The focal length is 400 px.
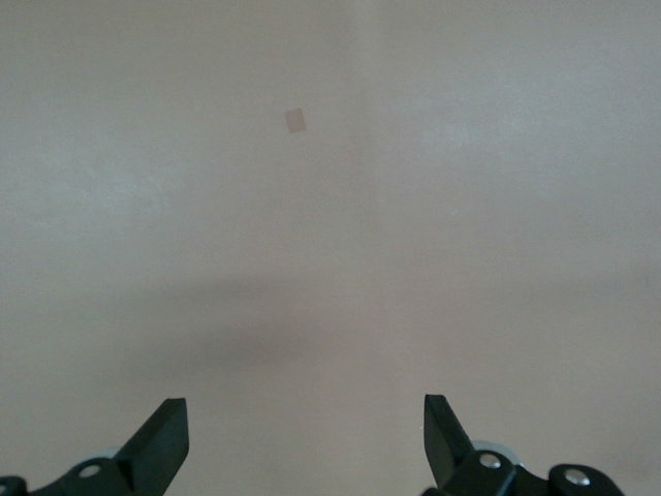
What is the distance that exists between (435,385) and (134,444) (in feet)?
1.71

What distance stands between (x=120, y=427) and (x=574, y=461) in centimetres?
68.5

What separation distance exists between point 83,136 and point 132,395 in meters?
0.38

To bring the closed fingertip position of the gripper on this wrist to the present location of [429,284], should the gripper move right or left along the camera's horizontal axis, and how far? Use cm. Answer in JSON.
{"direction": "right", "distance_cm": 14.2}

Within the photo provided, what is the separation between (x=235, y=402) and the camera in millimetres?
594

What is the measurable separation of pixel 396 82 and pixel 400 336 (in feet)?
1.12

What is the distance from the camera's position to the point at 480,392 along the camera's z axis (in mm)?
574

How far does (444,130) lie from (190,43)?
0.35 meters

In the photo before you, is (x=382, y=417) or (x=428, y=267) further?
(x=382, y=417)

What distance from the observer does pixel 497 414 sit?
57.9 centimetres

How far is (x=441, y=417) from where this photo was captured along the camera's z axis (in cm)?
12.9

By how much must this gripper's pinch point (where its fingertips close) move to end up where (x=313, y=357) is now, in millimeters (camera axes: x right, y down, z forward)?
(-19, 88, 413)

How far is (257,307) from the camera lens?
569 mm

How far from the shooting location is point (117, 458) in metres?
0.12

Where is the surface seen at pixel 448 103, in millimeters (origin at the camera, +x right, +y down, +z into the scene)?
(148, -192, 514)

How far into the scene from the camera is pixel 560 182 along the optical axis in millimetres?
523

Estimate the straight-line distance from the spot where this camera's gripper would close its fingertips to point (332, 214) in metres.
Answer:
0.40

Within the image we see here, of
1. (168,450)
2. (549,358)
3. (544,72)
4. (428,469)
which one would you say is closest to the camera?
(168,450)

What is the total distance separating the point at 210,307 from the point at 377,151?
0.32m

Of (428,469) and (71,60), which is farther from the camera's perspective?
(428,469)

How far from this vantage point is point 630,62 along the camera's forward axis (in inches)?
19.53

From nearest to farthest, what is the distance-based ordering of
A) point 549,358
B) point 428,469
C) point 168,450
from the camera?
point 168,450 → point 549,358 → point 428,469

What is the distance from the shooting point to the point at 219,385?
0.59 m

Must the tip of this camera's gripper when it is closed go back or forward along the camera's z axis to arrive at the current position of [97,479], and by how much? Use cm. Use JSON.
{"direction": "back", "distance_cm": 6.5}

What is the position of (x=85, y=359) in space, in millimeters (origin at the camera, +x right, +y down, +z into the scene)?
(-372, 159, 593)

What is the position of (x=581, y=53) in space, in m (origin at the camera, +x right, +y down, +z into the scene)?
(0.311, -0.250, 0.497)
